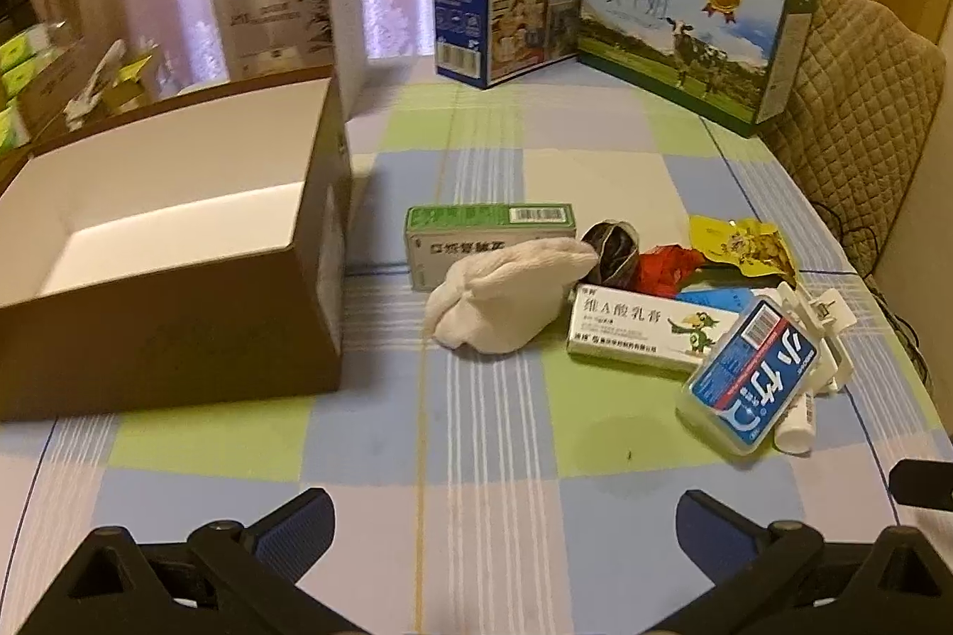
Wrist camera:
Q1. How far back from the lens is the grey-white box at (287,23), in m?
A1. 0.412m.

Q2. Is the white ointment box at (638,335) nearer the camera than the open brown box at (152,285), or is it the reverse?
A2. The open brown box.

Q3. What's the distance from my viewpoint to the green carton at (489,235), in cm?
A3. 33.5cm.

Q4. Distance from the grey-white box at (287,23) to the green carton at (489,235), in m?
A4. 0.338m.

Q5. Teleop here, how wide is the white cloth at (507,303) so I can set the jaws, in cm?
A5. 9.5cm.

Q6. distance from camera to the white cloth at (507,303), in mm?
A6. 302mm.

